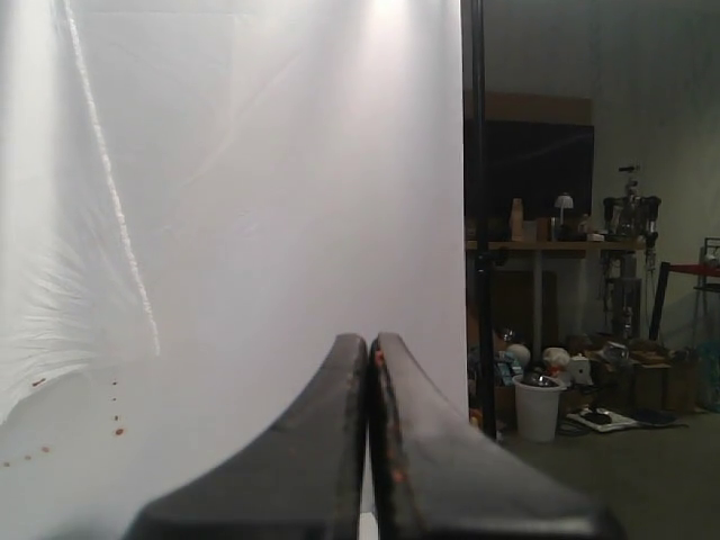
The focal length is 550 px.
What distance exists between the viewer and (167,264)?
673 millimetres

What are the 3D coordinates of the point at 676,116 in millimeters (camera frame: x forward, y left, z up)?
(3616, -2044, 844)

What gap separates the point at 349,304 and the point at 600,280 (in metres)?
3.290

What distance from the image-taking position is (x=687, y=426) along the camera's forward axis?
307.3cm

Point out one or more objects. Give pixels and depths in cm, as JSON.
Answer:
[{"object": "white bucket", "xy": [539, 407], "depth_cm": 294.7}]

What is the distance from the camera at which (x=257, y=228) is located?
0.690 meters

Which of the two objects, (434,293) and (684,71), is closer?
(434,293)

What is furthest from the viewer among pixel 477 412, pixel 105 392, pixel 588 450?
pixel 588 450

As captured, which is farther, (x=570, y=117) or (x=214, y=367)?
(x=570, y=117)

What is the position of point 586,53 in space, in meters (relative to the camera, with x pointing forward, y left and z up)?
(3.523, -1.426, 1.220)

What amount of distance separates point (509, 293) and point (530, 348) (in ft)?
1.259

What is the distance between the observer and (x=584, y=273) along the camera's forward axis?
141.27 inches

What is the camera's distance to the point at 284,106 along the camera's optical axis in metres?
0.687

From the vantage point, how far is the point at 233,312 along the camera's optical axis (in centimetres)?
69.6

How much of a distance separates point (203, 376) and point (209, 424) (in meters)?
0.065

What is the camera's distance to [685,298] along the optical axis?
367.1cm

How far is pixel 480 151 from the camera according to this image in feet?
2.391

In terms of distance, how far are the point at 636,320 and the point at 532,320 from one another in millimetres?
698
